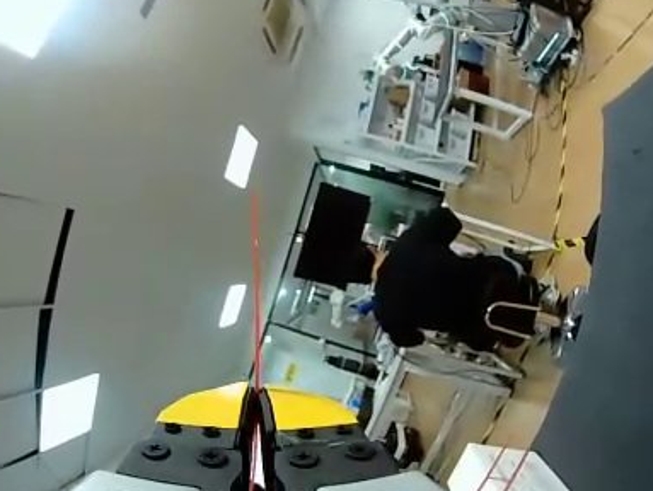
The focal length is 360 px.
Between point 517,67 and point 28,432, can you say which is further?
point 517,67

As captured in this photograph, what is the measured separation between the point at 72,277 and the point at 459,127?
4.485 metres

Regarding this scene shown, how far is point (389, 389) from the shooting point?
5.790 feet

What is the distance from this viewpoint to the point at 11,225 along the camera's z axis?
1233mm

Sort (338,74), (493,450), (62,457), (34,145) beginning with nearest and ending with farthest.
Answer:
(493,450)
(34,145)
(62,457)
(338,74)

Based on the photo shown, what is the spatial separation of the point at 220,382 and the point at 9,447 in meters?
4.046

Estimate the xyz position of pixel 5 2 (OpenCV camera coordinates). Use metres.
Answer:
(-1.242, -1.009, 0.751)

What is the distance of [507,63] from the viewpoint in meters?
3.167

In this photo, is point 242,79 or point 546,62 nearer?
point 546,62

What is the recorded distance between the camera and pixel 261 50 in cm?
335.0

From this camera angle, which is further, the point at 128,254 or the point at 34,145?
the point at 128,254

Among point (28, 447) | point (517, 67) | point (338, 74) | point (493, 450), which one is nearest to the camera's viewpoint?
point (493, 450)

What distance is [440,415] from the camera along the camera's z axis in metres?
2.863

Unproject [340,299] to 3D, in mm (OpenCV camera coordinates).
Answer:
(127, 474, 3179)

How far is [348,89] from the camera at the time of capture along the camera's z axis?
4716 mm

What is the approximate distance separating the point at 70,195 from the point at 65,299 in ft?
2.198

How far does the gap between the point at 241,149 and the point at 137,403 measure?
2.862 m

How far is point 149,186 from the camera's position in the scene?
2338 mm

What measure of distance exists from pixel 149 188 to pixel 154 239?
0.456m

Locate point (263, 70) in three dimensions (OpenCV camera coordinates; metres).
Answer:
(-0.628, -1.901, 3.544)

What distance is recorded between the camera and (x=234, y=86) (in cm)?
307.7

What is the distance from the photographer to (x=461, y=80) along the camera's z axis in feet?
13.220

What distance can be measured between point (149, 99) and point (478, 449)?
2.450 meters
